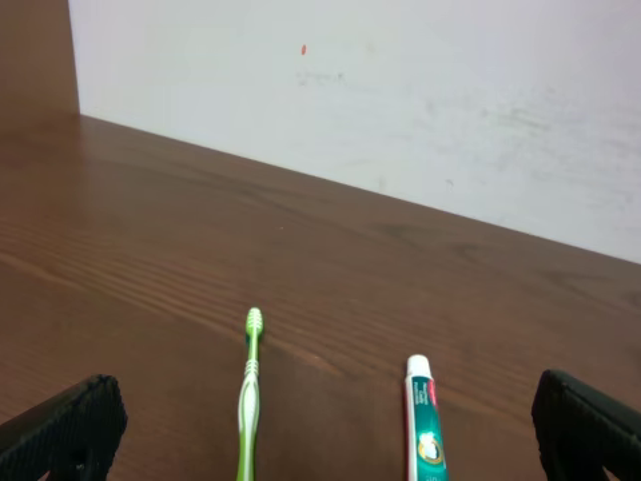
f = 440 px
Operator: Could you check which is nearer to the camera, pixel (x=436, y=22) or pixel (x=100, y=128)?
Robot: pixel (x=436, y=22)
Operator: How far back from the lens is pixel (x=259, y=138)?
Robot: approx. 25.2 in
Operator: Could you estimate how far pixel (x=341, y=139) is from the camera?
Robot: approx. 23.8 in
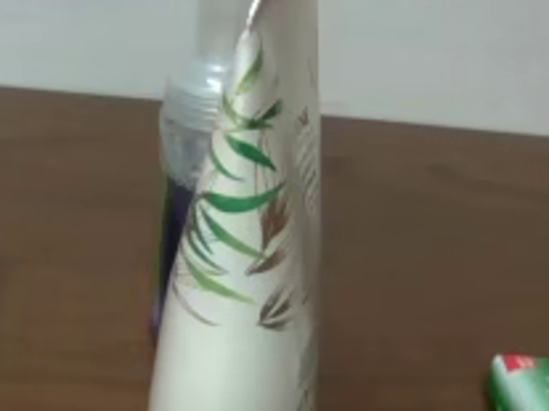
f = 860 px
Operator: Could you check which is nearer to the camera, pixel (x=285, y=239) or pixel (x=369, y=332)?
Robot: pixel (x=285, y=239)
Operator: How far back from the lens is pixel (x=481, y=38)?
Robot: approx. 23.8 in
Operator: Could you estimate how far pixel (x=330, y=274) is from the camera?
Robot: approx. 17.8 in
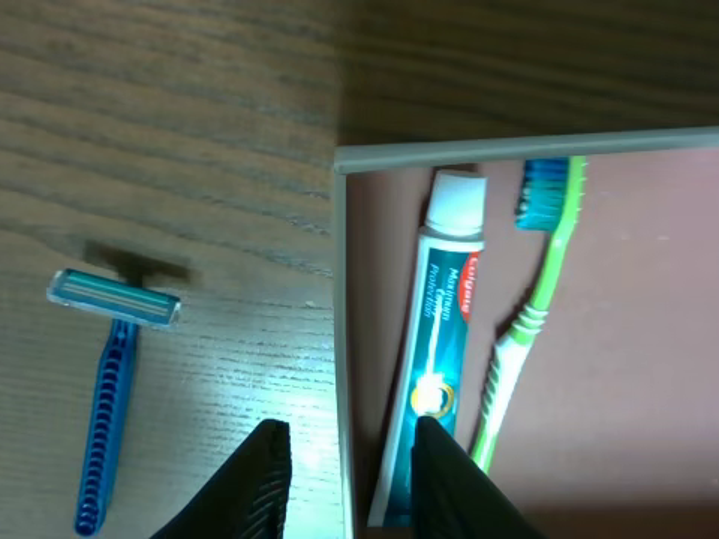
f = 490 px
Operator: How far back from the lens is pixel (x=214, y=111)?
Robot: approx. 6.3 in
Operator: Could you estimate how far pixel (x=83, y=259) is from the camera?
Robot: approx. 6.8 in
